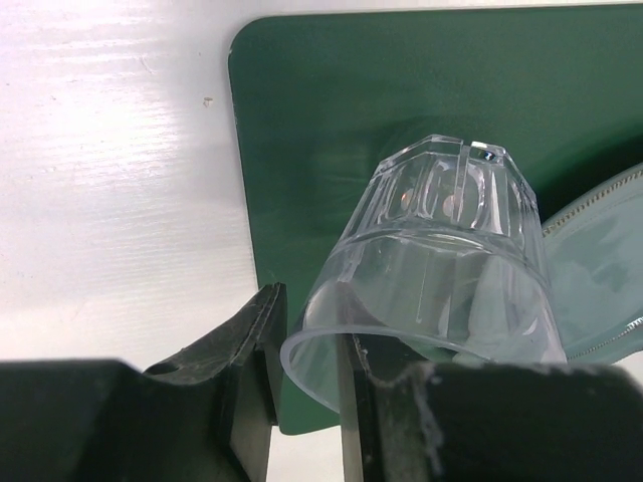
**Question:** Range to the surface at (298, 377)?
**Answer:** I'd estimate 0.142m.

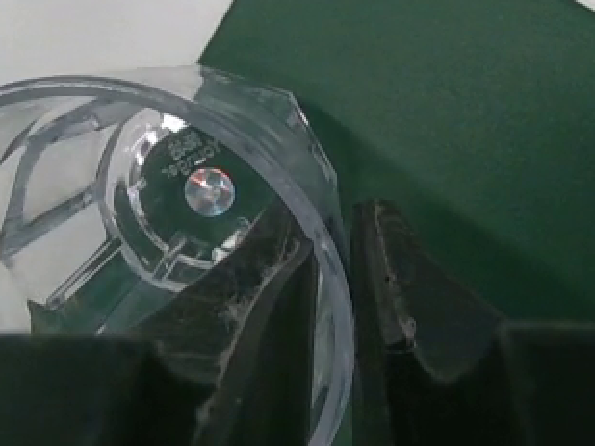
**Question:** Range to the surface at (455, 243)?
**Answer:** I'd estimate 0.199m.

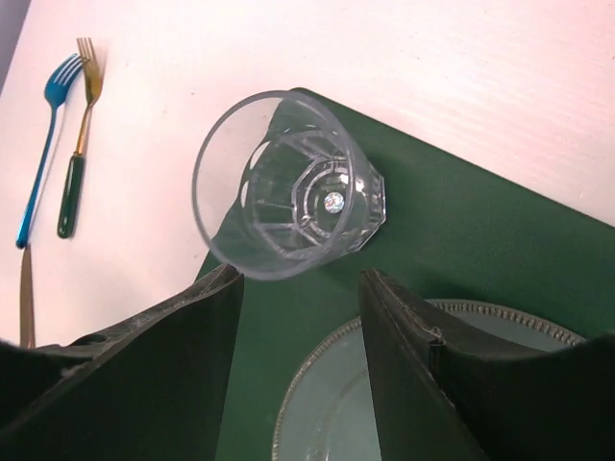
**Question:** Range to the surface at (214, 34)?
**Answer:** I'd estimate 0.300m.

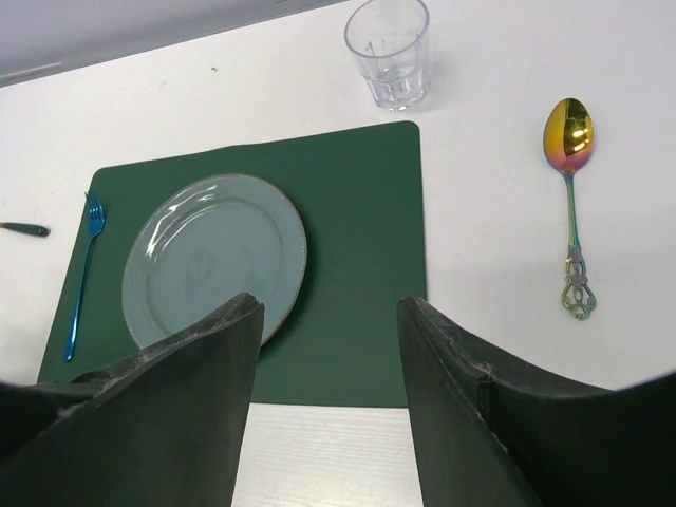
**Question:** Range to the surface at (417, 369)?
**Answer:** I'd estimate 0.112m.

